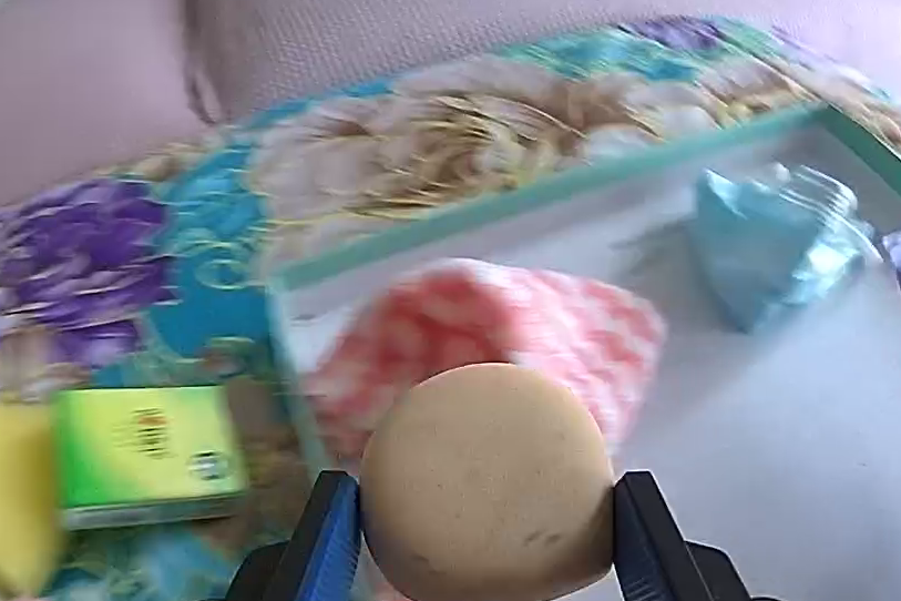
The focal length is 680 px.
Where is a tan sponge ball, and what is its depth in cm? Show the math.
Location: (489, 490)
Endpoints: (362, 501), (614, 476)
Apparent size = √((614 - 362)² + (501 - 476)²) = 253 px
Physical size ≈ 4.5 cm
Distance from the camera = focal length · physical size / apparent size = 680 · 4.5 / 253 = 12.1 cm
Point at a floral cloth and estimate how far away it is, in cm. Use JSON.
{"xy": [60, 264], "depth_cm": 30.5}
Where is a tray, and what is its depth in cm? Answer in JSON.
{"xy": [802, 505], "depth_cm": 21.2}
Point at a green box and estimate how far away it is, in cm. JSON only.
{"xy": [142, 457], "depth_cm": 20.1}
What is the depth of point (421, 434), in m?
0.123
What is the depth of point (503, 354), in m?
0.208
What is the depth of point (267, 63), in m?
0.457
